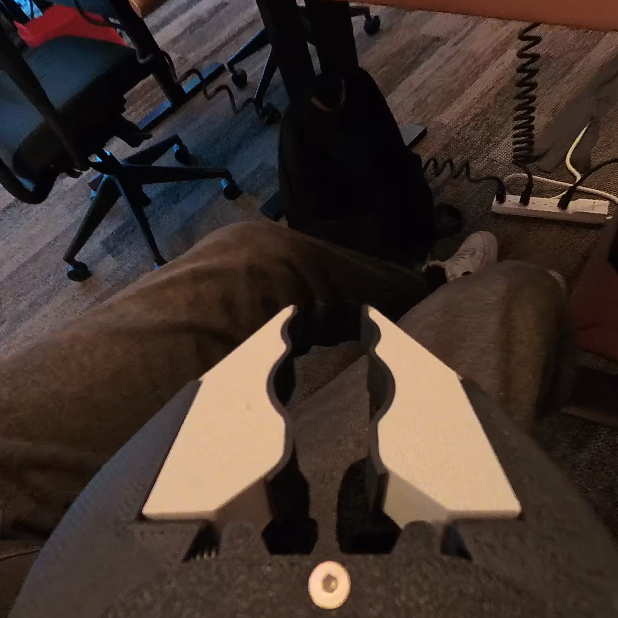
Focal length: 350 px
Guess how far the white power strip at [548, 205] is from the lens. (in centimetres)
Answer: 87.5
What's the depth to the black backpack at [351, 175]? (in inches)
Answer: 30.8
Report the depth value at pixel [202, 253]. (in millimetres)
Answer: 323
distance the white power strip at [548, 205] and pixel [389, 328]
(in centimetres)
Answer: 99.9
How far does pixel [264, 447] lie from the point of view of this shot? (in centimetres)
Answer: 7.3
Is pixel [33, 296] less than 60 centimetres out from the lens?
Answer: no
